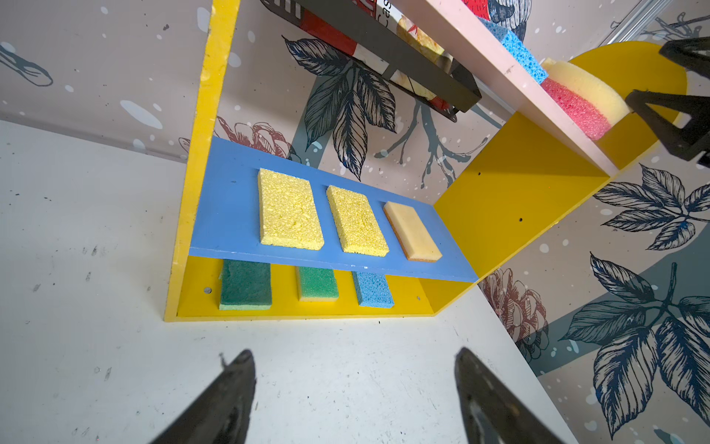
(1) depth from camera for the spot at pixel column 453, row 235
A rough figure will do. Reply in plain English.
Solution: From the lens, the spot at pixel column 453, row 235 is about 0.56 m away.
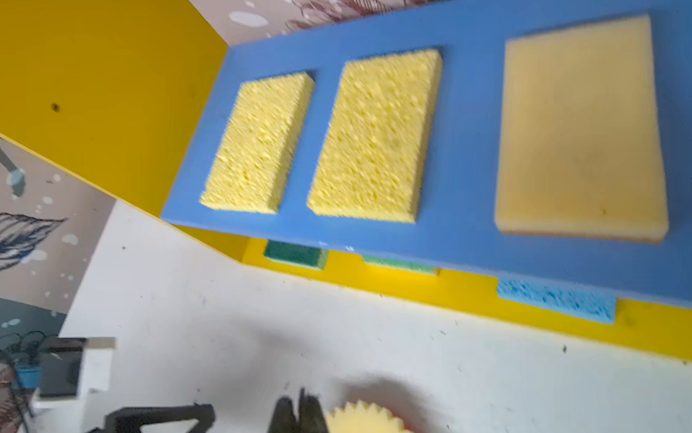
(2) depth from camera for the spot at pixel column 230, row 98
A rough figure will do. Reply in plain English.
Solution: From the lens, the spot at pixel column 230, row 98 is about 0.41 m away.
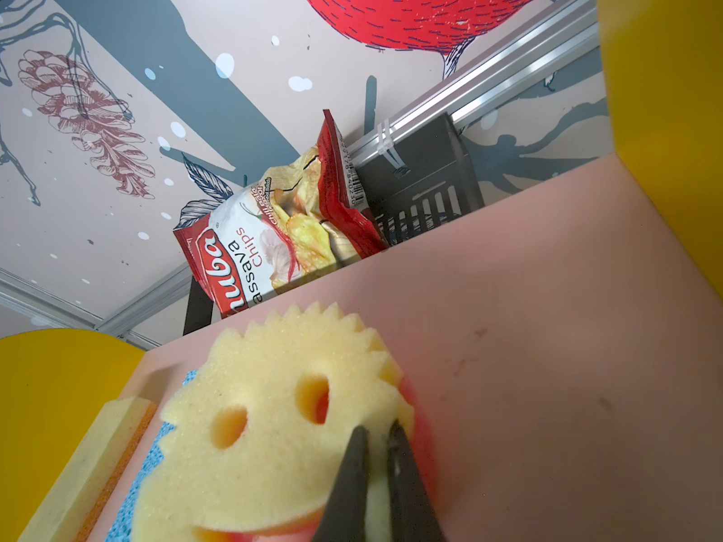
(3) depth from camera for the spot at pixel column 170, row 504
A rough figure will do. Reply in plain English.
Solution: From the lens, the spot at pixel column 170, row 504 is about 0.10 m away.
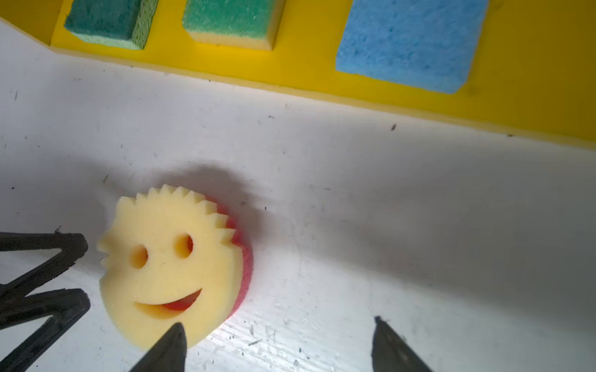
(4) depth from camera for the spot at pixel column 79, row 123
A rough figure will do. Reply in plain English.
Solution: From the lens, the spot at pixel column 79, row 123 is about 0.23 m away.
